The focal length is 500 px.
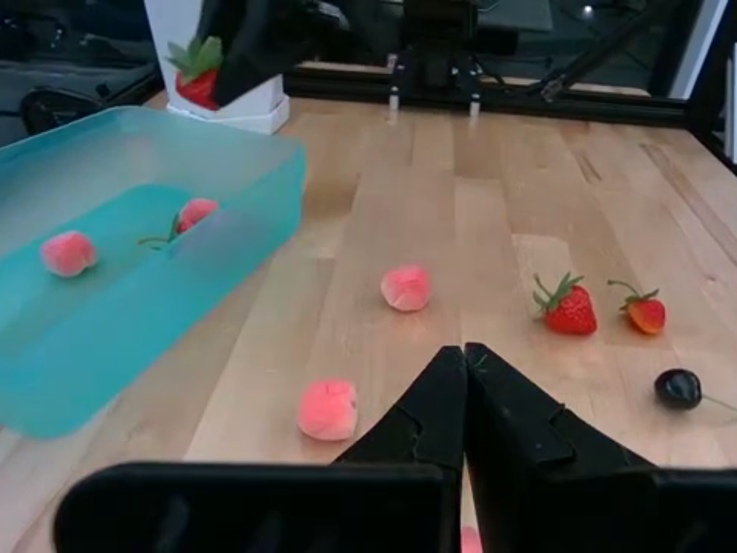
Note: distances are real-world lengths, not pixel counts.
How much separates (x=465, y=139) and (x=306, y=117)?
0.202 metres

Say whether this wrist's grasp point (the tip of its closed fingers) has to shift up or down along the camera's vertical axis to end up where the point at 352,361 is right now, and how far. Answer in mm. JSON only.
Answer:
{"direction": "down", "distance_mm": 32}

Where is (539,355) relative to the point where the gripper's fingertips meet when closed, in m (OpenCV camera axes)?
(0.089, 0.031, 0.202)

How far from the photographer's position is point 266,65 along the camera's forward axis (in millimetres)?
326

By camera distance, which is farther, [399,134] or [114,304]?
[399,134]

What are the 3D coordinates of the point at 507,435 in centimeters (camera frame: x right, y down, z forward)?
(1.9, 2.2, 6.6)

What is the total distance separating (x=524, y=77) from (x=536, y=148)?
19.2 cm

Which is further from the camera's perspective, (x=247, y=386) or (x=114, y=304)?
(x=247, y=386)

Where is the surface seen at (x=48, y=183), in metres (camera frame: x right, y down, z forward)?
(-0.245, -0.071, 0.406)

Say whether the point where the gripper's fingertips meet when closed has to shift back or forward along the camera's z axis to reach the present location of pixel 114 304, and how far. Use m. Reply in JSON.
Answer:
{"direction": "forward", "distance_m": 0.155}

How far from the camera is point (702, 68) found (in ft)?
1.989

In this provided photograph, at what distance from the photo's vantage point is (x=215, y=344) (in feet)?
1.043

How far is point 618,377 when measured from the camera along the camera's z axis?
11.62 inches

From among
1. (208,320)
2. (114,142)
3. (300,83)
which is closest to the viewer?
(208,320)

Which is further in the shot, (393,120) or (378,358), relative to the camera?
(393,120)

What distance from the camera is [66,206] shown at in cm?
42.1

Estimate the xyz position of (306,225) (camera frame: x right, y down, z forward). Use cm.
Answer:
(-5.2, -4.4, 43.1)

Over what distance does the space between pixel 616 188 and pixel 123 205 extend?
0.476 meters

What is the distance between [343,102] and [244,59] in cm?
37.7

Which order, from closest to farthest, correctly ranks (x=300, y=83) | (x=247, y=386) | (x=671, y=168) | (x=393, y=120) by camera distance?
(x=247, y=386), (x=671, y=168), (x=393, y=120), (x=300, y=83)

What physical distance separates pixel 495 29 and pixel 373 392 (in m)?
0.791

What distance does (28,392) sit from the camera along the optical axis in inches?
9.36

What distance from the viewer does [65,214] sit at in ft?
1.380

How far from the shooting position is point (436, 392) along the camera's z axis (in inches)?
3.05

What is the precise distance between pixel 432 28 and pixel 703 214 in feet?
1.294

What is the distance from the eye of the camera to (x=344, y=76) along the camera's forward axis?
71.5cm

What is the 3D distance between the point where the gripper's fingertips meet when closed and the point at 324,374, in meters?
0.200
